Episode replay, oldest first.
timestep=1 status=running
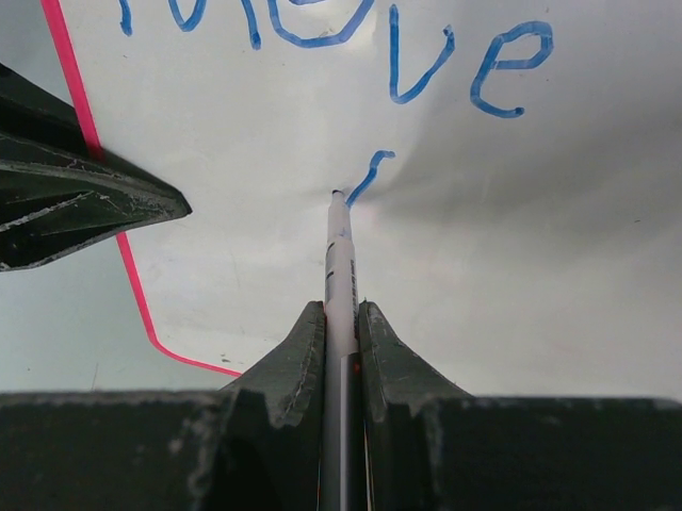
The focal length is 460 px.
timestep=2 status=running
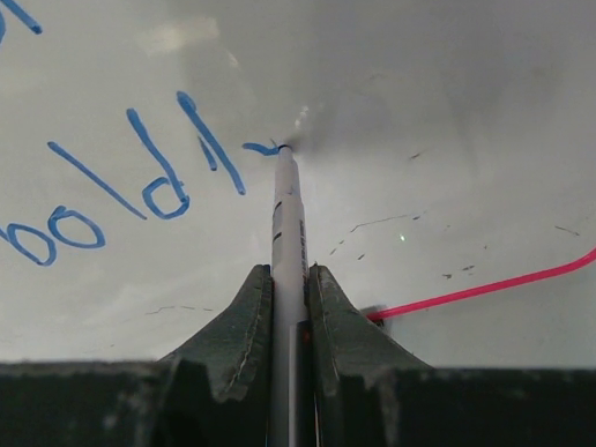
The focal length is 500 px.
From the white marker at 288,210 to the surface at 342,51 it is 5.2 cm.
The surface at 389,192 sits 19.9 cm from the camera.
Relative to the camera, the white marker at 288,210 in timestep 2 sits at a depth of 14.6 cm.
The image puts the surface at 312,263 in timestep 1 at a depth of 22.0 cm.
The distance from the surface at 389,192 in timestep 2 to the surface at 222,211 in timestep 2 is 6.8 cm.
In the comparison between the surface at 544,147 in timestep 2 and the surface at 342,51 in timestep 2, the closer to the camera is the surface at 342,51 in timestep 2.
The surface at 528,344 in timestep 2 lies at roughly 28.8 cm from the camera.
